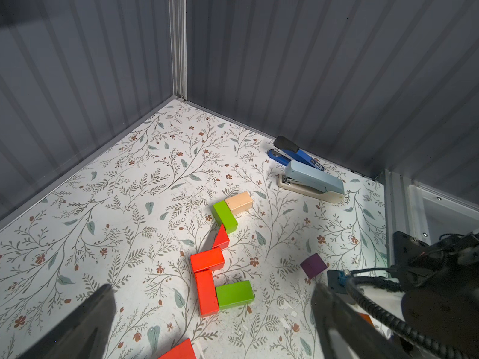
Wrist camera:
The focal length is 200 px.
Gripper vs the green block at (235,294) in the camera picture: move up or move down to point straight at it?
In the picture, down.
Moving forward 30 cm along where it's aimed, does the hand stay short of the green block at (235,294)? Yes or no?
no
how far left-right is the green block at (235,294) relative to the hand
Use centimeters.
Probably 3.8 cm to the right.
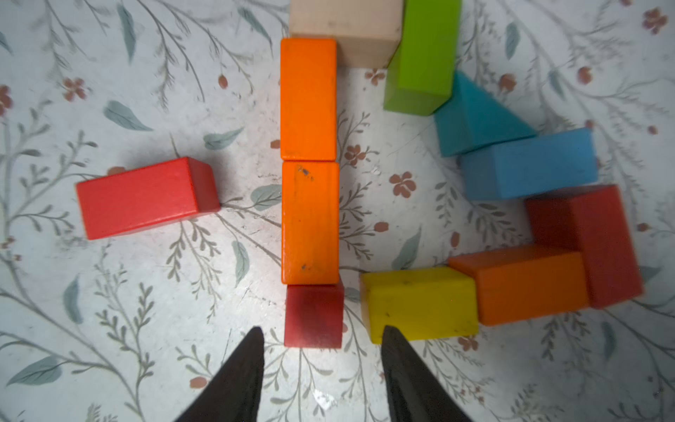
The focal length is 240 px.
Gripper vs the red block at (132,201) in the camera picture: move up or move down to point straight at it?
In the picture, up.
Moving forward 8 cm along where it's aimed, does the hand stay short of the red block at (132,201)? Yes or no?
no
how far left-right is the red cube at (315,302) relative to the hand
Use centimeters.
Probably 0.7 cm to the left.
